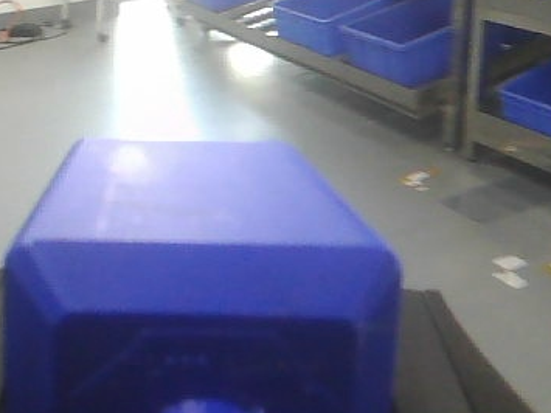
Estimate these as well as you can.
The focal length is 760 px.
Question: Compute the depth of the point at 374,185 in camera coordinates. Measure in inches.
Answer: 96.5 in

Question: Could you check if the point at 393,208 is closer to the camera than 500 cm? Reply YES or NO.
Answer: YES

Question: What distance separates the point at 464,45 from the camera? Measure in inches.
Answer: 97.2 in

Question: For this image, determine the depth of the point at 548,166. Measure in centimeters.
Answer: 229.9 cm

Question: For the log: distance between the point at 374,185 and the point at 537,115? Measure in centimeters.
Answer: 49.9 cm

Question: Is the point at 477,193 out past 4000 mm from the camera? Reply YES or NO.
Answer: NO

